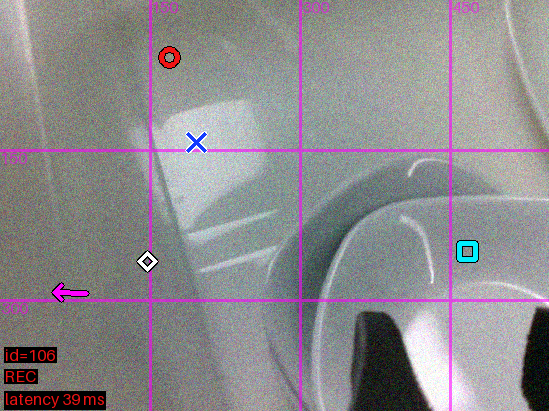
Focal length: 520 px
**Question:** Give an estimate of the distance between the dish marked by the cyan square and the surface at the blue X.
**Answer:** 14.5 cm

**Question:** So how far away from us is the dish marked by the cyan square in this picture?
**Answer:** 21.7 cm

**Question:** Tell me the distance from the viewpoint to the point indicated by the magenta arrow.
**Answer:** 24.0 cm

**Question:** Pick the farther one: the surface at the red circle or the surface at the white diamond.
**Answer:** the surface at the red circle

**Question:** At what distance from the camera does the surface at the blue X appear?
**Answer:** 27.4 cm

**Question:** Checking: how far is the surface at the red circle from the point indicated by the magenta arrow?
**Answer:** 14.4 cm

